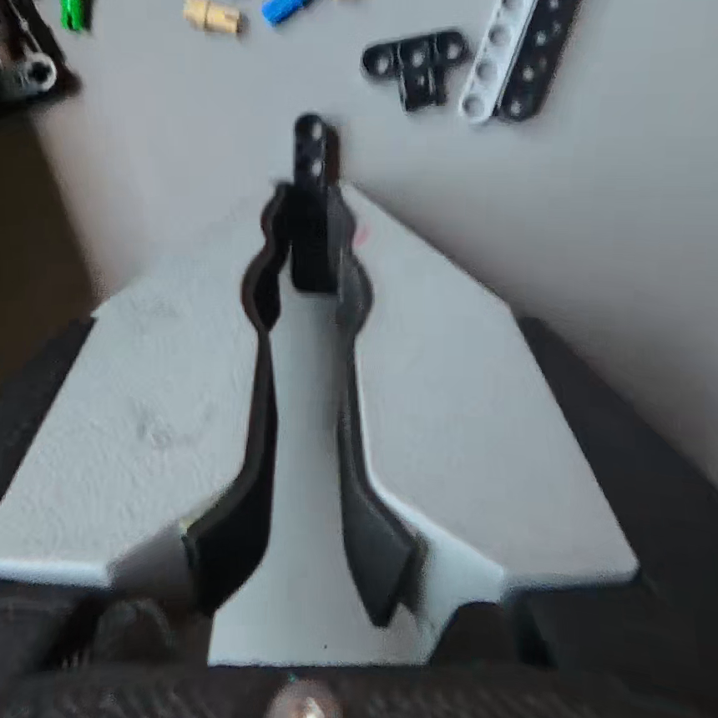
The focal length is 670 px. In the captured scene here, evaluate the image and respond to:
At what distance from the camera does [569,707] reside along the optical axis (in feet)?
0.187

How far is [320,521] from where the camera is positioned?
0.166 m

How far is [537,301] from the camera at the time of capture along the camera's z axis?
0.516 feet

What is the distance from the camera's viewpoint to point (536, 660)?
6.7cm

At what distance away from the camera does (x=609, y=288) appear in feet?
0.517

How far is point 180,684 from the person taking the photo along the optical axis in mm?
56

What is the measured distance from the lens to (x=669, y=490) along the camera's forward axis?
7.7cm

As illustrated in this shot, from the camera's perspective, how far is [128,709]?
5.4 cm

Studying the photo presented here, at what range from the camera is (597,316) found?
159 mm
